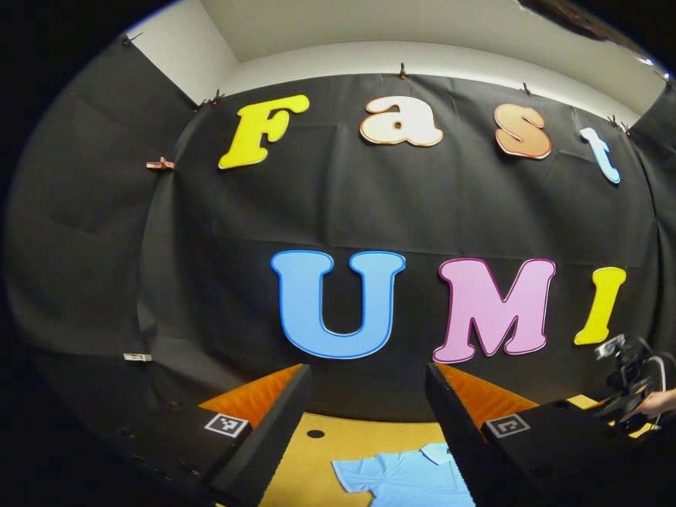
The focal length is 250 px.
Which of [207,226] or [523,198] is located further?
[207,226]

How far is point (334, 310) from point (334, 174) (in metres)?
0.383

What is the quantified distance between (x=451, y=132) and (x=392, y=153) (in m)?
0.190

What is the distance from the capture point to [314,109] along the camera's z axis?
0.643 m

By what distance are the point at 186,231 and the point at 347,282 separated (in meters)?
0.569

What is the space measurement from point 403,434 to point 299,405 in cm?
70.9

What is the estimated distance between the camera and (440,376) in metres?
0.113

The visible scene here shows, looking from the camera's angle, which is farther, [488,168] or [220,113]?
[220,113]

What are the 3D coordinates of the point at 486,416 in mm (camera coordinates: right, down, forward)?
(56, 74, 64)

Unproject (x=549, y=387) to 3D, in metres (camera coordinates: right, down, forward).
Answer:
(0.618, 0.469, 0.428)

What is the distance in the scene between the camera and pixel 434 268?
540mm

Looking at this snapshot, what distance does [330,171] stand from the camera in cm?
60.4

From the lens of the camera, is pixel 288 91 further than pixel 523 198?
Yes

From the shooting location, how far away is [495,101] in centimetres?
53.8

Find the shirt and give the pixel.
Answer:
[410, 482]

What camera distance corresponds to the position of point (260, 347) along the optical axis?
0.641 metres

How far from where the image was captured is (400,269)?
1.795 feet

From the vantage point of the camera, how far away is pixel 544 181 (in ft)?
1.543
